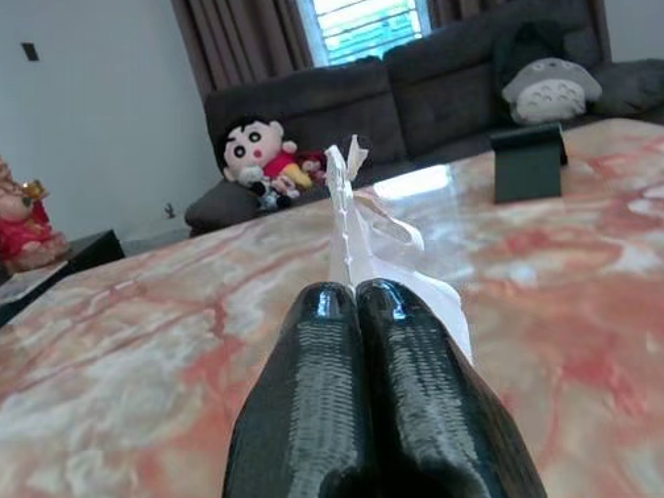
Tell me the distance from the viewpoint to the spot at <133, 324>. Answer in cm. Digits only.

57

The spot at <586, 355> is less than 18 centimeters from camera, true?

no

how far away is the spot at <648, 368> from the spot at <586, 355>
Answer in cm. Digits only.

3

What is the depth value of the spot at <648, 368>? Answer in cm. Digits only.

29

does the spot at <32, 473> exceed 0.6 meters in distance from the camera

no

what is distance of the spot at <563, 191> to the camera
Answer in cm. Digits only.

56

